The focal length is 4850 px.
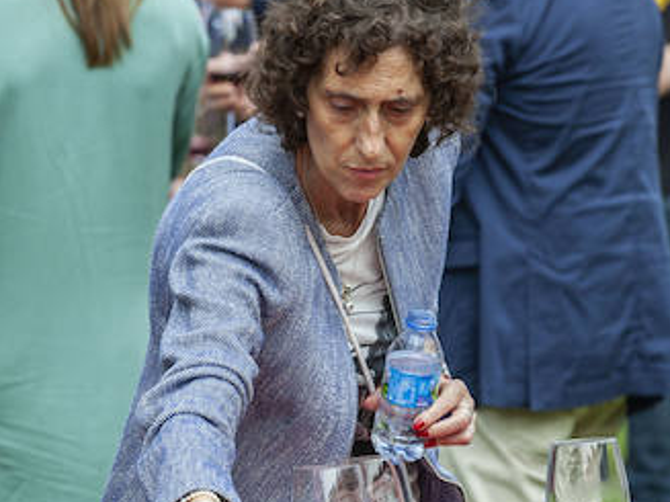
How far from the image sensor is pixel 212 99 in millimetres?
11569

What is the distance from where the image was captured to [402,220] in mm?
7727

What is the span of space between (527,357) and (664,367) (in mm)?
489

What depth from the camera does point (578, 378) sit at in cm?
1174

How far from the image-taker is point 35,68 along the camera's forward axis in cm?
1039

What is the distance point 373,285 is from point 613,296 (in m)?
4.33

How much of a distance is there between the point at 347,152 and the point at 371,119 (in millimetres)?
63

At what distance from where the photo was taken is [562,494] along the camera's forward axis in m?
7.01

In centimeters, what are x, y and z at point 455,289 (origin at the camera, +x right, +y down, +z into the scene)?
(30, 10, 1186)

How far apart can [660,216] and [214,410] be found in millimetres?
5671

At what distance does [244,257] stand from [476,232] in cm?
466

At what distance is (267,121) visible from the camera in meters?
7.54

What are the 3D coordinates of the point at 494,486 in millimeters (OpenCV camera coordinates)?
(384, 567, 11642)

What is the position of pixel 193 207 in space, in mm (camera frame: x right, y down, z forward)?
(-212, -65, 7279)

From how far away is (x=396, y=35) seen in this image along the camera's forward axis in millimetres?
7315

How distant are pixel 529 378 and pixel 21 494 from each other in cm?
154

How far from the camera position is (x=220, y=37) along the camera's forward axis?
38.0ft

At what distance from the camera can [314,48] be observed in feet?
24.0
